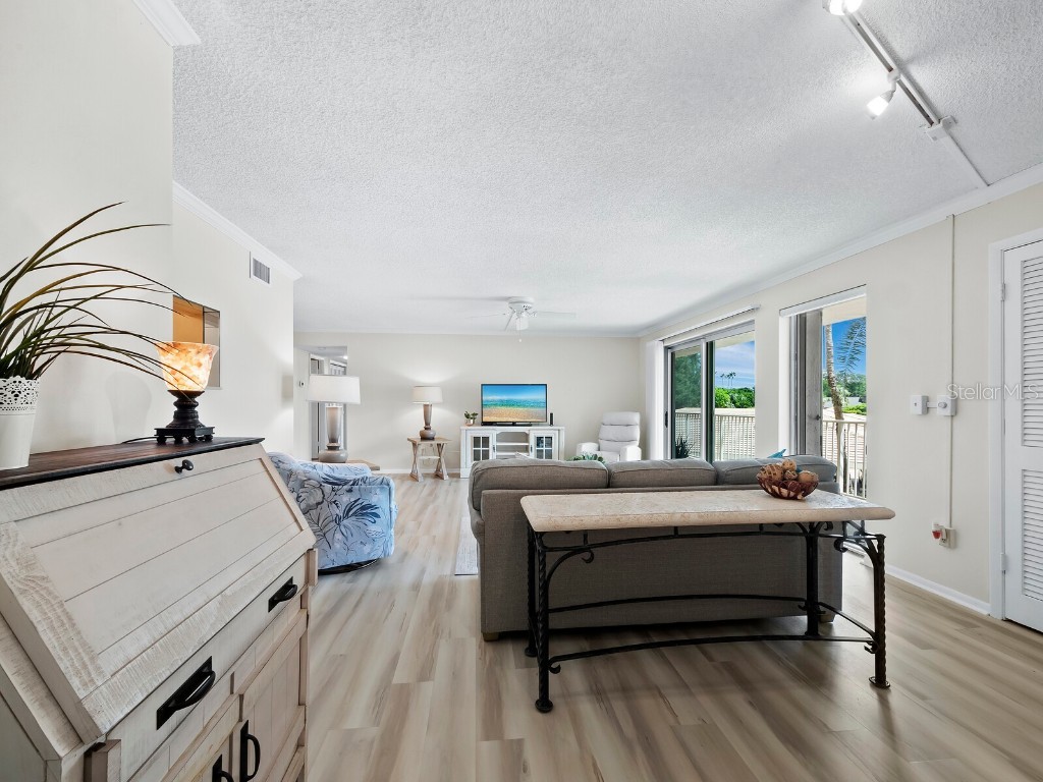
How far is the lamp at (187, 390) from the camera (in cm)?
123.2
